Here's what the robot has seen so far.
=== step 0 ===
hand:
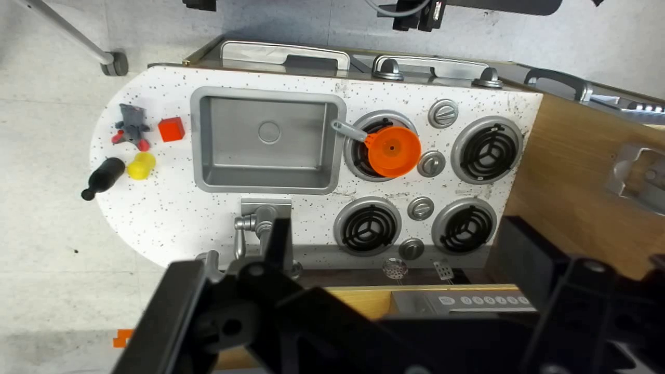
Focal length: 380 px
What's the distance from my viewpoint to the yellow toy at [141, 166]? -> 60.7 cm.
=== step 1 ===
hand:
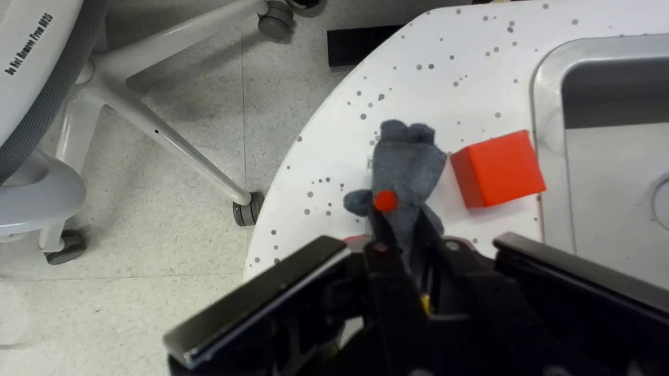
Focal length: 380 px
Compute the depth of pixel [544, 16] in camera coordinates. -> 20.4 cm.
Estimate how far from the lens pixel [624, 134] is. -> 26.4 cm.
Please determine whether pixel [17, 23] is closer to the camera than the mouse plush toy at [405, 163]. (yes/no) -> No.
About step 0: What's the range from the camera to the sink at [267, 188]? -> 68.1 cm.
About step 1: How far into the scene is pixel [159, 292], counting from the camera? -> 75.6 cm.
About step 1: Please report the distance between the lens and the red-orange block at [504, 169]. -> 17.1 cm.
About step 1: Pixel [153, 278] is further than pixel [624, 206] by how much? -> 49.4 cm.
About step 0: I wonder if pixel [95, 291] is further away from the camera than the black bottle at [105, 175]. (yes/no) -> Yes.
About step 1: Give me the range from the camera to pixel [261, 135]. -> 77.3 cm.
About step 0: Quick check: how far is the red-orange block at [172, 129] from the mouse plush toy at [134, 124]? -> 5.5 cm.
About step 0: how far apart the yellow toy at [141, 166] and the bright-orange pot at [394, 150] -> 41.2 cm.
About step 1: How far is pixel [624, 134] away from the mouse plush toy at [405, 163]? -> 20.0 cm.
